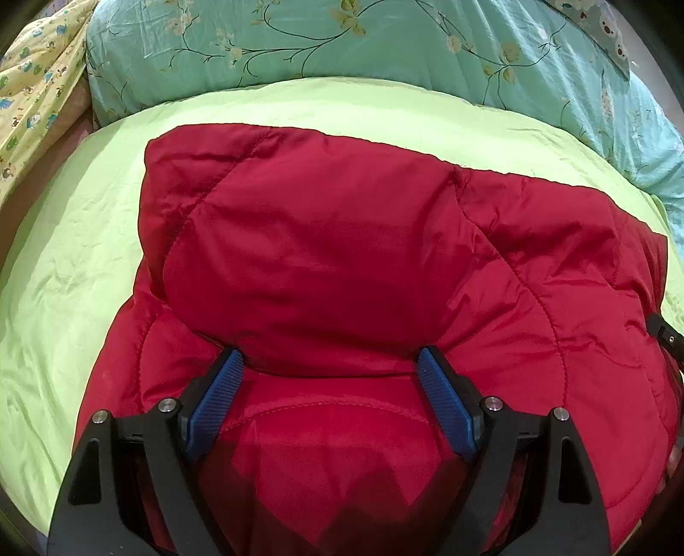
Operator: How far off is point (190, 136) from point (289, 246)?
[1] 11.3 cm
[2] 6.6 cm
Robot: [2]
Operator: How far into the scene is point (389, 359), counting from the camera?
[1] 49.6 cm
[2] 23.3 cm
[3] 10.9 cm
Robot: [3]
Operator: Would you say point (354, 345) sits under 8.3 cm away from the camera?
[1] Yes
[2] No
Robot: [2]
